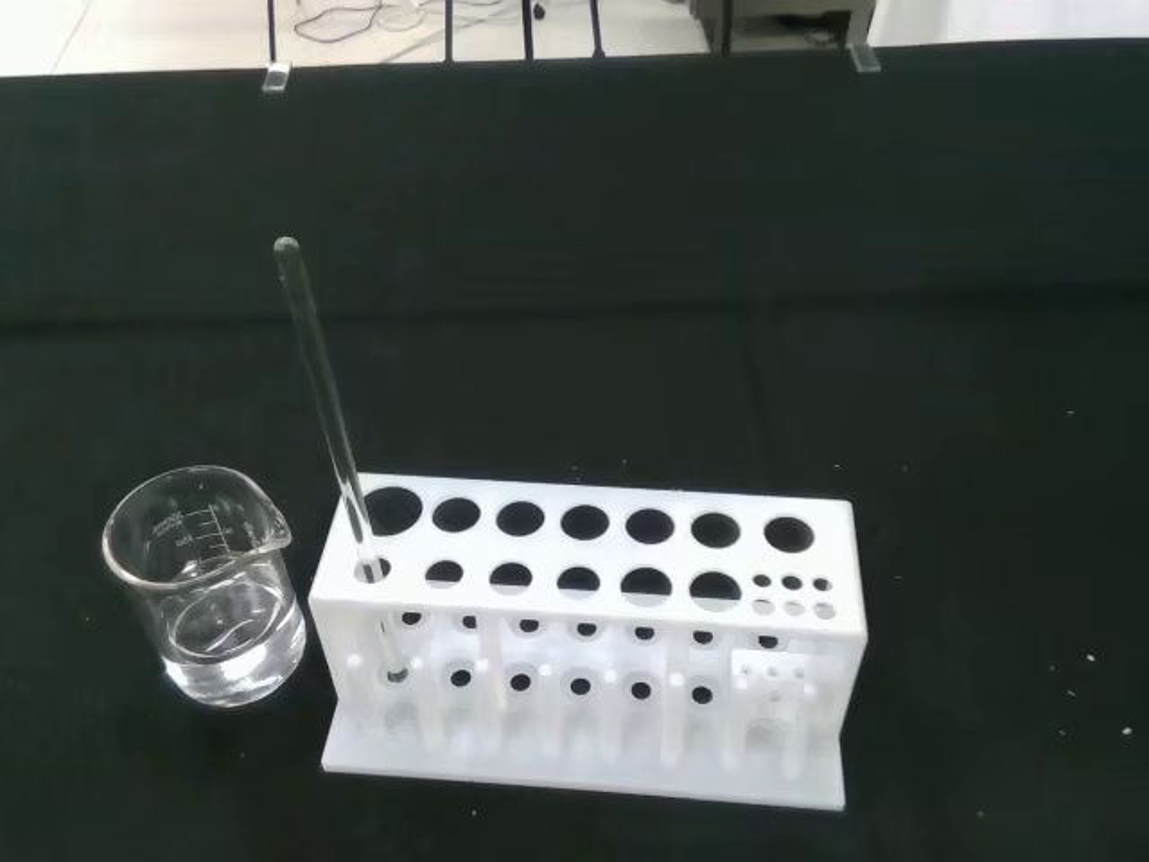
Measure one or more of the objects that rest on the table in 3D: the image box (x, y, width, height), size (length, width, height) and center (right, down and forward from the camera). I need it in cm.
white test tube rack: [309, 474, 558, 336], [22.4, 9.8, 9.2], [0.5, 9.3, 48.8] cm
clear glass beaker: [102, 467, 203, 239], [6.8, 6.7, 10.0], [-16.3, 7.3, 50.4] cm

